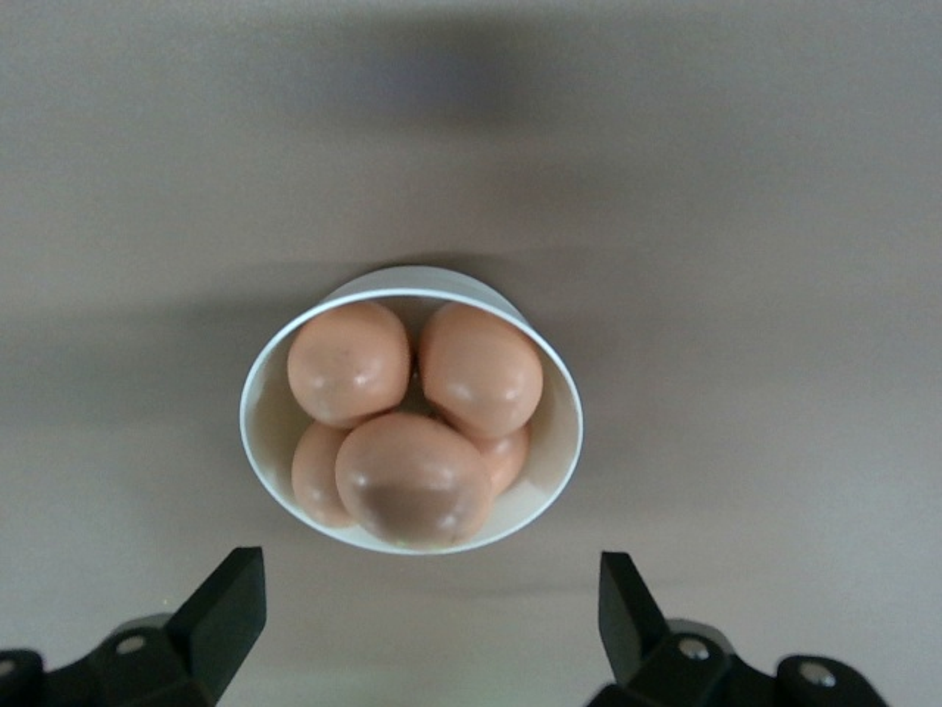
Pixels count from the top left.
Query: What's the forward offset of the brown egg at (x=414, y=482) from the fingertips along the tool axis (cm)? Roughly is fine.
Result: About 1 centimetre
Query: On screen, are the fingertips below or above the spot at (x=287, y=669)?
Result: Above
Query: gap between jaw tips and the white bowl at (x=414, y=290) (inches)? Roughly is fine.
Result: About 3 inches
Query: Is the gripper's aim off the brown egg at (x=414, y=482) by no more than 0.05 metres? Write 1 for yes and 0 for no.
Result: 1
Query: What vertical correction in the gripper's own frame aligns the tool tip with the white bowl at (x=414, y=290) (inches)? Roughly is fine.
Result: Up by 3 inches
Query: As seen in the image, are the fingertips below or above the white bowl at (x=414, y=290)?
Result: Below
